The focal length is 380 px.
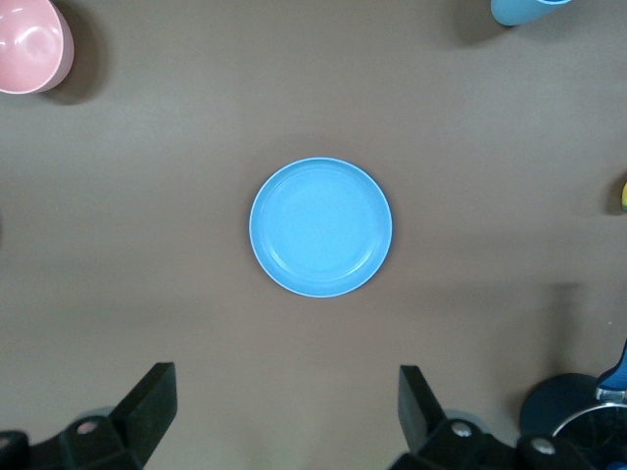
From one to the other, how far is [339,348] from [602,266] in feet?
1.325

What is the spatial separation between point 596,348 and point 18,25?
94.0 centimetres

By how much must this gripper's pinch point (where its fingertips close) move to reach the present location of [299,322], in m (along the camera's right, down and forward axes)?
(-0.015, 0.072, 0.415)

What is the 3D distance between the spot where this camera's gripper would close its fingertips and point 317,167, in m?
0.391

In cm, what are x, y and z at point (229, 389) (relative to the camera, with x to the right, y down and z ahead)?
(-13.8, 24.5, 60.6)

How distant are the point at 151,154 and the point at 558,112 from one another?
1.846 feet

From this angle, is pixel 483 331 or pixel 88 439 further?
pixel 483 331

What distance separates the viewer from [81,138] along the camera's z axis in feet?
1.749

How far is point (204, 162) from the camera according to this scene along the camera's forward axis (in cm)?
53.4

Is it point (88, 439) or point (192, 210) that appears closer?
point (88, 439)

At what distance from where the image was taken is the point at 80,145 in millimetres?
535

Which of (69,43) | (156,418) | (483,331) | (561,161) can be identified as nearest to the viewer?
(156,418)

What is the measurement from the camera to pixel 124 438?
0.112 meters

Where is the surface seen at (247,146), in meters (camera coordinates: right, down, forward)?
(-0.096, -0.126, 0.528)

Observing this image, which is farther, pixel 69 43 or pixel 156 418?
pixel 69 43

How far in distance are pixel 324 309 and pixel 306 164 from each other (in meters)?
0.217

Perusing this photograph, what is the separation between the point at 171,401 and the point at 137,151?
1.546 feet

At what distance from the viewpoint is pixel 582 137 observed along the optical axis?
0.510m

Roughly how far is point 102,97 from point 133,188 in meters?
0.130

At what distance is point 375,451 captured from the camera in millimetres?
622

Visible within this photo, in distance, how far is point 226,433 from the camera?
624mm

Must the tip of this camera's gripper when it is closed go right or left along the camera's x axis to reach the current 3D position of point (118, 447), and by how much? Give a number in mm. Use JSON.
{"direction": "left", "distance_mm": 42}

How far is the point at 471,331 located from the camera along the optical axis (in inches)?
22.53

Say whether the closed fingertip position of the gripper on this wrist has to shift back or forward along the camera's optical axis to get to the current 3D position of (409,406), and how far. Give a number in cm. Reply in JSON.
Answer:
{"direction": "back", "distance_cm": 3.5}

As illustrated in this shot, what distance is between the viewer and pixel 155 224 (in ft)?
1.821

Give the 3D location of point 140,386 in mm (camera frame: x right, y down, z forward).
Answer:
(-60, 51, 128)

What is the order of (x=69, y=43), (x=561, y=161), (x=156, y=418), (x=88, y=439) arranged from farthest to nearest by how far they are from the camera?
(x=561, y=161) → (x=69, y=43) → (x=156, y=418) → (x=88, y=439)
